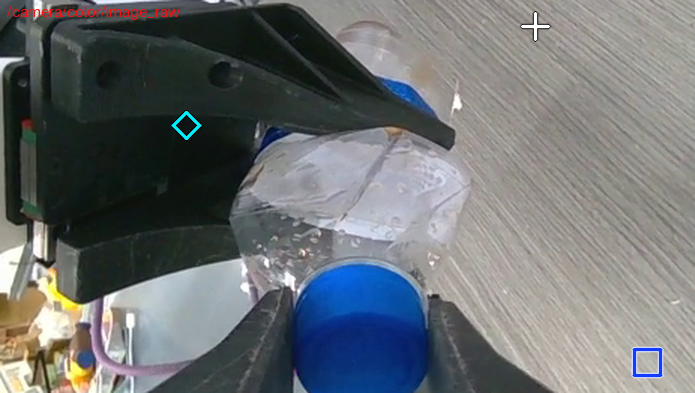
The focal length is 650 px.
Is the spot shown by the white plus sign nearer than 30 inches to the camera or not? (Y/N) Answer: Y.
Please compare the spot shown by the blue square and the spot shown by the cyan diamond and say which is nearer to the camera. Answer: The spot shown by the cyan diamond.
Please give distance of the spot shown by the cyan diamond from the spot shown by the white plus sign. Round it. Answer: 9 inches.
